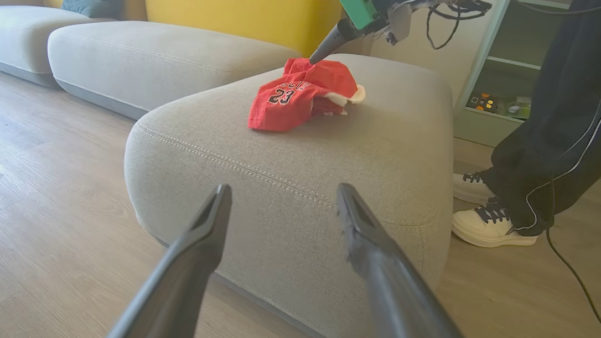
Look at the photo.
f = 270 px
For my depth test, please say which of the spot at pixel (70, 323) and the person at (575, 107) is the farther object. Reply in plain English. The person at (575, 107) is farther.
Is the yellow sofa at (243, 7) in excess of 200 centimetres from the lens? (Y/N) N
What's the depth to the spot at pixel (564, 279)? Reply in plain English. 75.0 centimetres or so.
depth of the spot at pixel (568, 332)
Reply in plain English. Estimated at 61.6 centimetres.
